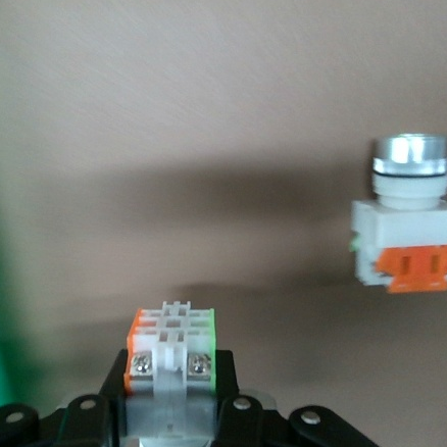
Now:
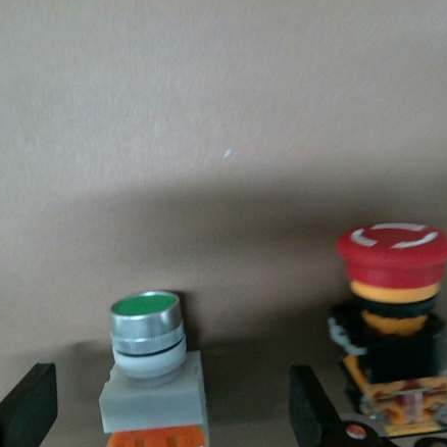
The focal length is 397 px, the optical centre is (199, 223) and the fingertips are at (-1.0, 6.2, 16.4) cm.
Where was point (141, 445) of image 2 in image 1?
[407, 261]
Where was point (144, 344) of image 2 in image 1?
[421, 166]
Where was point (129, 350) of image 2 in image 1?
[405, 171]
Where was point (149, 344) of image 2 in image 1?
[426, 167]
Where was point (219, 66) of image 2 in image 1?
out of view
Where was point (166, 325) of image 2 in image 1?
[442, 150]
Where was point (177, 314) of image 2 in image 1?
[444, 146]
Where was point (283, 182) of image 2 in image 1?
out of view
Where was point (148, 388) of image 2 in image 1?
[419, 210]
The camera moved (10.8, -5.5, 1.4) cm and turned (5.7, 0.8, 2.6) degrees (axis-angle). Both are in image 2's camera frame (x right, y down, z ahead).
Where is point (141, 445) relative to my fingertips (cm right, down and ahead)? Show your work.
In image 1: (407, 261)
Lens distortion: small
Corrected for the turn = (407, 261) rotated by (-5.7, -0.8, -2.6) degrees = (405, 291)
Shift in x = 405 - 141 = 264 px
Pixels from centre = 405 - 199 = 206 px
Depth = (focal length * move right - pixels from centre * move ahead) / shift = (397 * 10.8 - 206 * 1.4) / 264 = (4287.6 - 288.4) / 264 = 3999.2 / 264 = 15.1 cm
Right of the camera = (x - centre x) * depth / focal length = (141 - 199) * 15.1 / 397 = -2.2 cm
Down from the camera = (y - centre y) * depth / focal length = (445 - 223) * 15.1 / 397 = 8.4 cm
Offset = (right, down, depth) - fingertips = (-2.2, 8.4, 15.1) - (-1.0, 6.2, 16.4) = (-1.2, 2.2, -1.3) cm
Would the fingertips close on that exact spot? no
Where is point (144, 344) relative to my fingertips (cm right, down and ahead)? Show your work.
In image 1: (421, 166)
Lens distortion: small
Corrected for the turn = (421, 166) rotated by (-5.7, -0.8, -2.6) degrees = (410, 196)
Shift in x = 410 - 144 = 266 px
Pixels from centre = 410 - 199 = 211 px
Depth = (focal length * move right - pixels from centre * move ahead) / shift = (397 * 10.8 - 211 * 1.4) / 266 = (4287.6 - 295.4) / 266 = 3992.2 / 266 = 15.0 cm
Right of the camera = (x - centre x) * depth / focal length = (144 - 199) * 15.0 / 397 = -2.1 cm
Down from the camera = (y - centre y) * depth / focal length = (344 - 223) * 15.0 / 397 = 4.6 cm
Offset = (right, down, depth) - fingertips = (-2.1, 4.6, 15.0) - (-1.0, 6.2, 16.4) = (-1.1, -1.6, -1.4) cm
Would the fingertips close on that exact spot? maybe
